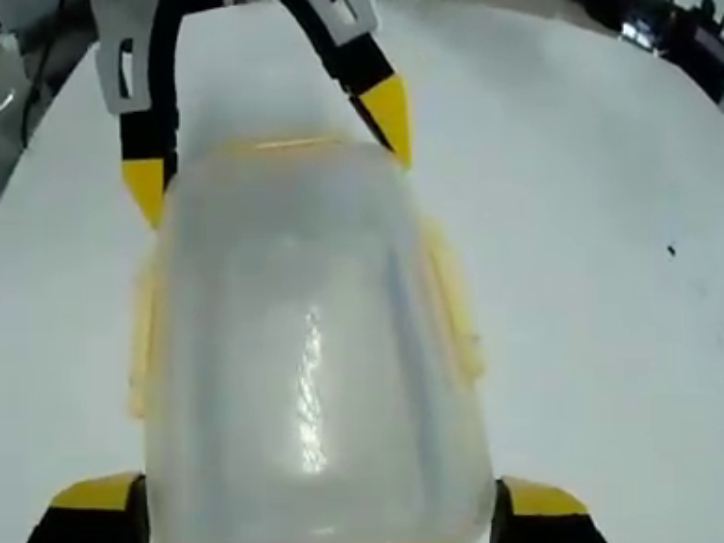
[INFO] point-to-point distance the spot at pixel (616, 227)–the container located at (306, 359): 270mm
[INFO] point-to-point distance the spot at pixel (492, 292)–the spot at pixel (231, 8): 536mm
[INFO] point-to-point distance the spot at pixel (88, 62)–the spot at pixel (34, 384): 462mm
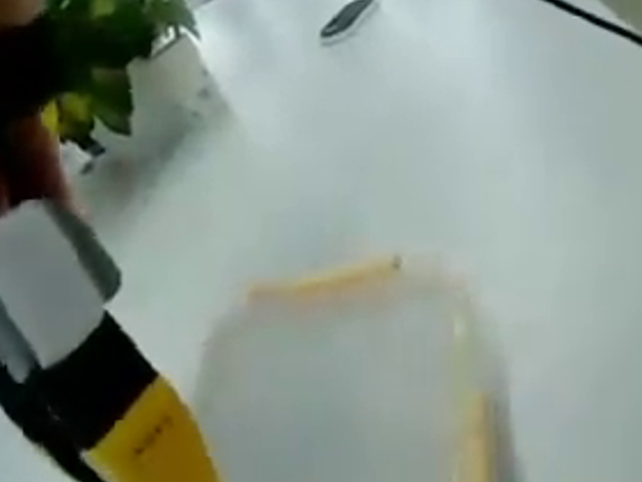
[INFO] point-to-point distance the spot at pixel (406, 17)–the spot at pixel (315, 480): 535mm
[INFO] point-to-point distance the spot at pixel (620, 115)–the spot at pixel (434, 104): 151mm
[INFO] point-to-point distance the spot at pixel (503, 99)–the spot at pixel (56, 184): 302mm
